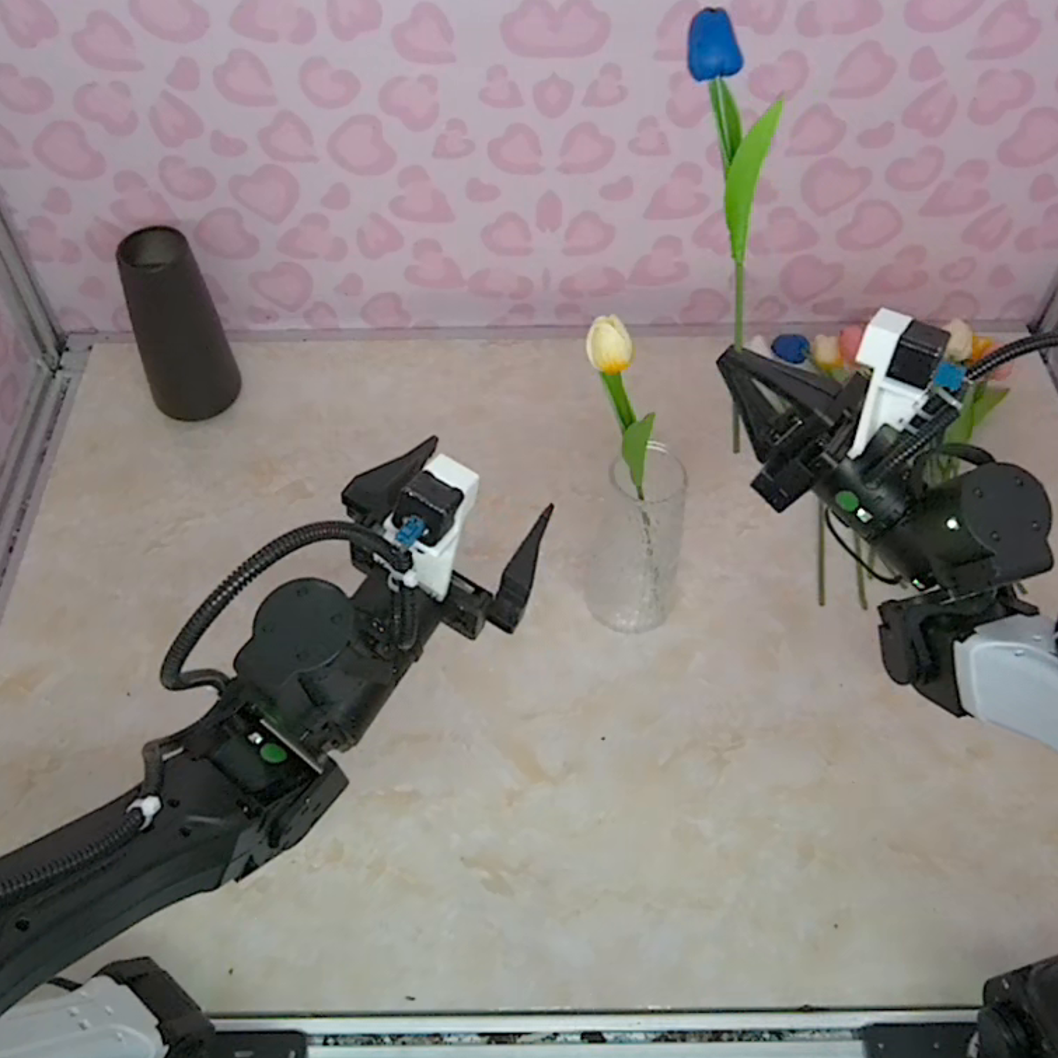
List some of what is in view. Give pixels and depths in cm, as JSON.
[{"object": "yellow white tulip", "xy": [610, 345], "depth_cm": 79.8}, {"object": "clear glass vase", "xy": [636, 554], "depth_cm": 89.7}, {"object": "black cone vase", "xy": [192, 373], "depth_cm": 111.6}]
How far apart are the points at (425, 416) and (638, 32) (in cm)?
45.2
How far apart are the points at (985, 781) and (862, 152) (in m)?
0.618
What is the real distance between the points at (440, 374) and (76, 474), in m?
0.405
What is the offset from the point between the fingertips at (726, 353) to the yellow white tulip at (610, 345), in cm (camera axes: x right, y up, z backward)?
-7.4, 1.1, -6.7
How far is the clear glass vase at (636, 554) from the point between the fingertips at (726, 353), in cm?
23.4
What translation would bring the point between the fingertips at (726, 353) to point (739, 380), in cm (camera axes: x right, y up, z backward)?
0.8, -1.9, 0.2
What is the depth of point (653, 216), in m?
1.141
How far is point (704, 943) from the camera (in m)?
0.817
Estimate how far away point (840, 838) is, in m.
0.868
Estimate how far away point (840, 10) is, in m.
0.970
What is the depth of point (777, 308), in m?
1.247
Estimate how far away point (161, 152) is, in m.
1.069
